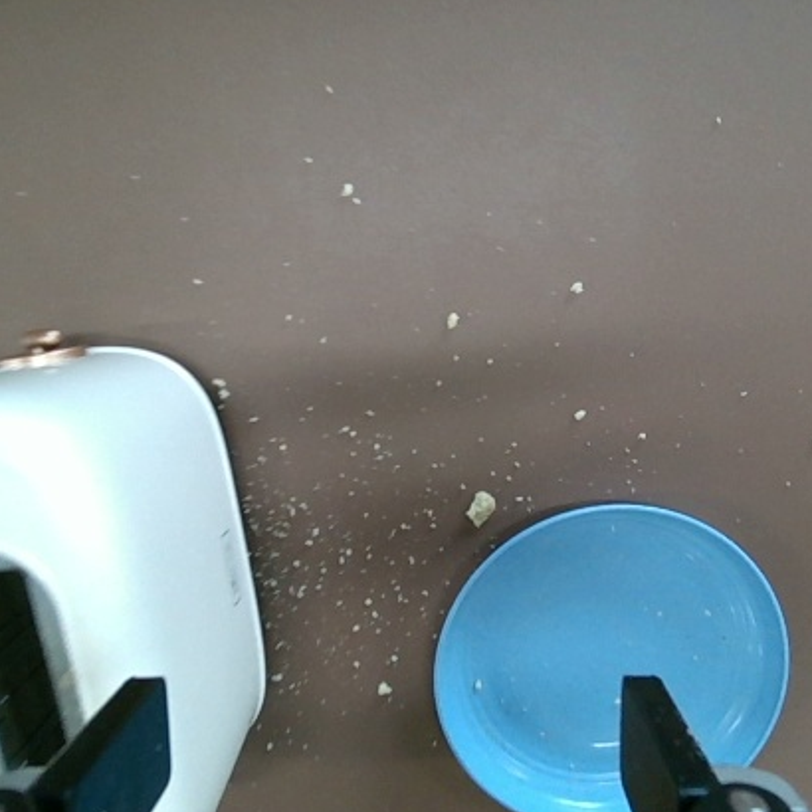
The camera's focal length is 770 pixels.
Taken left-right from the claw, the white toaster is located 0.125 m left.
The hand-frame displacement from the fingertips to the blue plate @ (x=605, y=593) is 0.099 m right, 0.069 m down and 0.264 m forward.
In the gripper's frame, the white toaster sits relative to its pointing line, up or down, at 0.022 m up.
